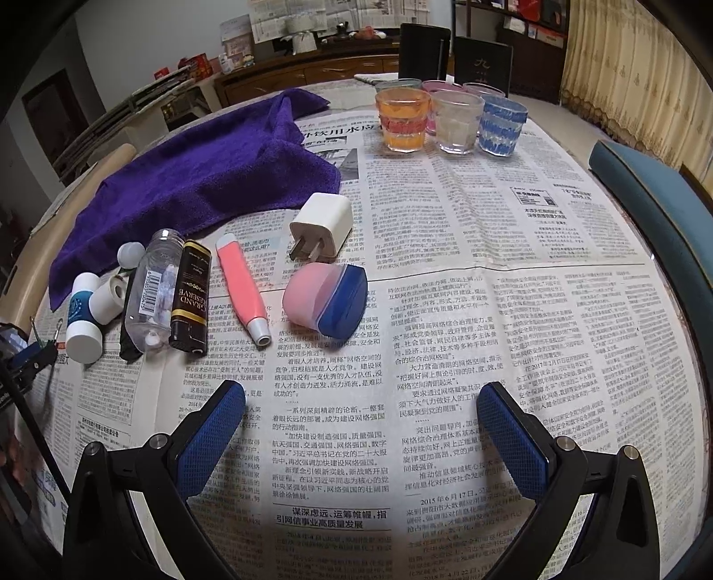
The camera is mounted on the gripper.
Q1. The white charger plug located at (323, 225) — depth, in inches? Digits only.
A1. 5.3

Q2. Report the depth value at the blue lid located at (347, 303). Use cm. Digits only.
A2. 11.8

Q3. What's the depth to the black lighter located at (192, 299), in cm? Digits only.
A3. 13.3

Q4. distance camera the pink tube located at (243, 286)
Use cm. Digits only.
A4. 13.8

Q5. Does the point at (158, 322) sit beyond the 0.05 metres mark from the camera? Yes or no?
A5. yes

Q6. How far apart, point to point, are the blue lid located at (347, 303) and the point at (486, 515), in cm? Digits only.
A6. 11.2

